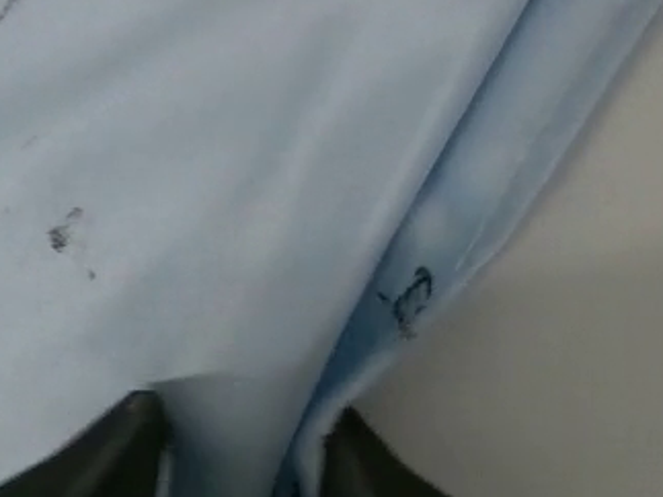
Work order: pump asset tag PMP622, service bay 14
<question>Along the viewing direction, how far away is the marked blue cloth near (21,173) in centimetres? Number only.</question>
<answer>16.8</answer>
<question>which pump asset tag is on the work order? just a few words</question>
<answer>PMP622</answer>
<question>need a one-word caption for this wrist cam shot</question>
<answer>Fabric</answer>
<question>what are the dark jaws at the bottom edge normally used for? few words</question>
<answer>gripping and holding things</answer>
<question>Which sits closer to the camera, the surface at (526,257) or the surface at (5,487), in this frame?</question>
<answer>surface at (5,487)</answer>
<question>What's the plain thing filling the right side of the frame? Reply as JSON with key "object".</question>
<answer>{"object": "plain beige-grey surface"}</answer>
